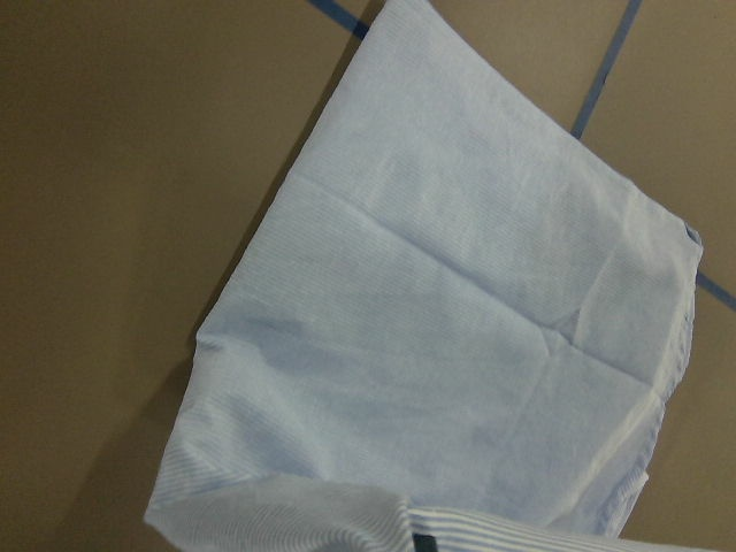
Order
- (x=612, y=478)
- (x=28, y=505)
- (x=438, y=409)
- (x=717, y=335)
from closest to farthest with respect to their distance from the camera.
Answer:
(x=28, y=505) < (x=438, y=409) < (x=612, y=478) < (x=717, y=335)

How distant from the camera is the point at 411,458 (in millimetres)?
358

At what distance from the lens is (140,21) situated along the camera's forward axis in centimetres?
29.6

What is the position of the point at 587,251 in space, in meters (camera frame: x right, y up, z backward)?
(0.164, 0.021, -0.403)

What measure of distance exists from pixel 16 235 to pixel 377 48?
23.3cm

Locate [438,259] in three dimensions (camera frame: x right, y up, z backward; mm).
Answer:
(47, 13, -362)

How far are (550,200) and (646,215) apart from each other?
0.300ft

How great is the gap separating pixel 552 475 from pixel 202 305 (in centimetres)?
27.1

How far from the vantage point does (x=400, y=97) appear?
0.343 metres

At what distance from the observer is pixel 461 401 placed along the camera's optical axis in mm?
372

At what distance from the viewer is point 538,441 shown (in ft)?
1.270

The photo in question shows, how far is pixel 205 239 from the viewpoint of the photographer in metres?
0.314

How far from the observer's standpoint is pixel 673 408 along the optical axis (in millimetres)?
445

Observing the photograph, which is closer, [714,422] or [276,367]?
[276,367]

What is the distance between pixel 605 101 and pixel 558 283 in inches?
5.54

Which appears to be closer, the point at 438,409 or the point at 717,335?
the point at 438,409

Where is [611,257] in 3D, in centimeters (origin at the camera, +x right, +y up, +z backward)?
(18.6, 1.7, -41.0)

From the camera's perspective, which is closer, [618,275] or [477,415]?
[477,415]

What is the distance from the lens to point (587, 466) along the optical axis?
0.390 meters

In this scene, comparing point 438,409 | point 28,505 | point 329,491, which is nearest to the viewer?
point 329,491

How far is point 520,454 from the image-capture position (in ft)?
1.263

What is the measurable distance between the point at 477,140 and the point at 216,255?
0.619ft

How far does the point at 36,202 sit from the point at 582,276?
36.1cm
